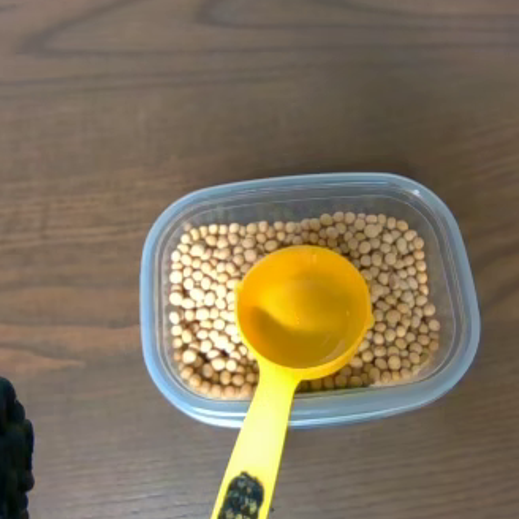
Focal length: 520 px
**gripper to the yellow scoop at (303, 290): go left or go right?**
Right.

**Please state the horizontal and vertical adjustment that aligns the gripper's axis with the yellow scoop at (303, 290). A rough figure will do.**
Right: 0.02 metres, then down: 0.06 metres.

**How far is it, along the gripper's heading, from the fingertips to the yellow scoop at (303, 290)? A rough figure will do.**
0.15 metres.

